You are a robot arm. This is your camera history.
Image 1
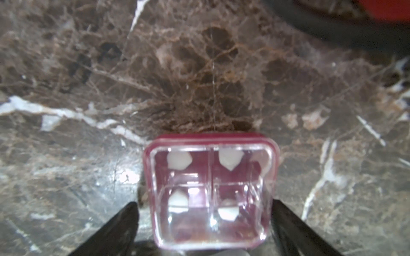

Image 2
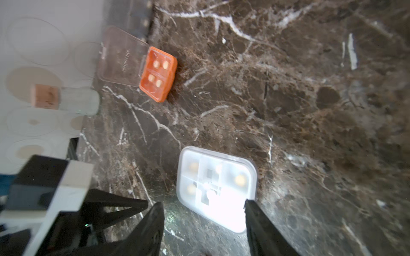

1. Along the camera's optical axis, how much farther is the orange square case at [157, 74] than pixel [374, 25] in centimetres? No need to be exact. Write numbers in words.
thirteen centimetres
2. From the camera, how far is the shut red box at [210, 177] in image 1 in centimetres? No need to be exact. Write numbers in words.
nine centimetres
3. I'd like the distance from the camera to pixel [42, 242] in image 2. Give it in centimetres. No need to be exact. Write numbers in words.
fourteen centimetres
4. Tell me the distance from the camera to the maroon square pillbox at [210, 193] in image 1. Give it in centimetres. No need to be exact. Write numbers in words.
nine centimetres
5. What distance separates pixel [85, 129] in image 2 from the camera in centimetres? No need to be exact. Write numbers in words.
forty-five centimetres
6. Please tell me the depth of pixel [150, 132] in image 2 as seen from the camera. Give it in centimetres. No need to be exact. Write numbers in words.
twenty-six centimetres
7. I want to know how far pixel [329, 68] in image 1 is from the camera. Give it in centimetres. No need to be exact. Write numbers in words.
eight centimetres
